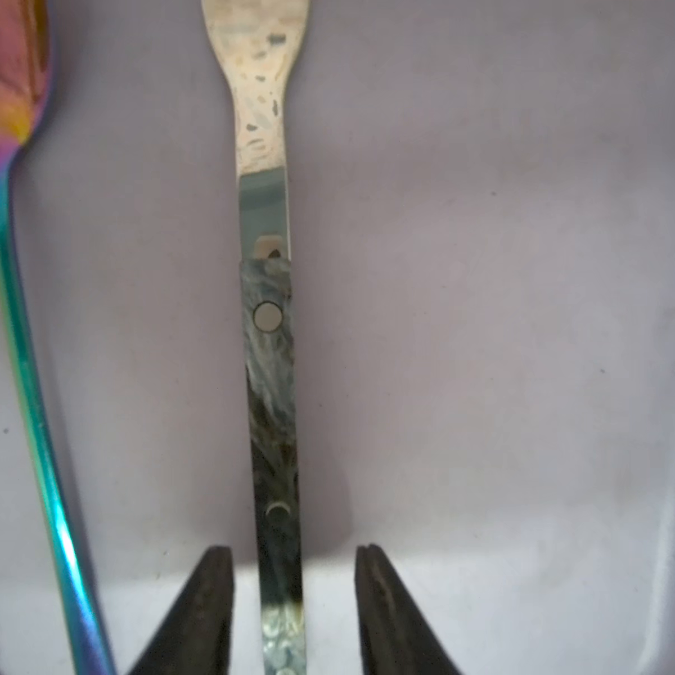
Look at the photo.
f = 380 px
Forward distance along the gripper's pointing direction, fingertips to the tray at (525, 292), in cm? 2.8 cm.
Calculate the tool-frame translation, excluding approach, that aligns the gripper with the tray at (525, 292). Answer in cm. 5.6 cm to the right, 5.8 cm up.
